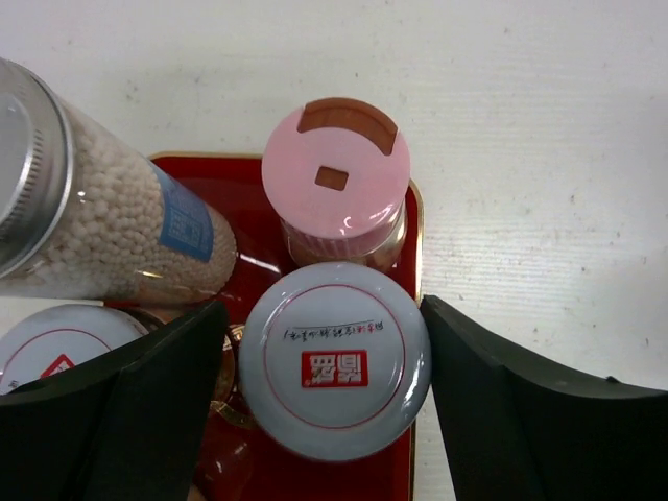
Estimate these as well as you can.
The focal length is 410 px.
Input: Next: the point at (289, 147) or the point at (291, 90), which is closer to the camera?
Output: The point at (289, 147).
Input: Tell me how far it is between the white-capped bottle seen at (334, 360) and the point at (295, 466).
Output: 123 mm.
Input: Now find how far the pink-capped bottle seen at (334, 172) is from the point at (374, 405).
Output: 70 mm.
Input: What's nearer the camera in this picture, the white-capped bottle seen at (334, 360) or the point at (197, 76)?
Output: The white-capped bottle seen at (334, 360).
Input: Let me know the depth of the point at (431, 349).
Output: 134 mm.
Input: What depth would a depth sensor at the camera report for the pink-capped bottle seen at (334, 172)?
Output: 125 mm.
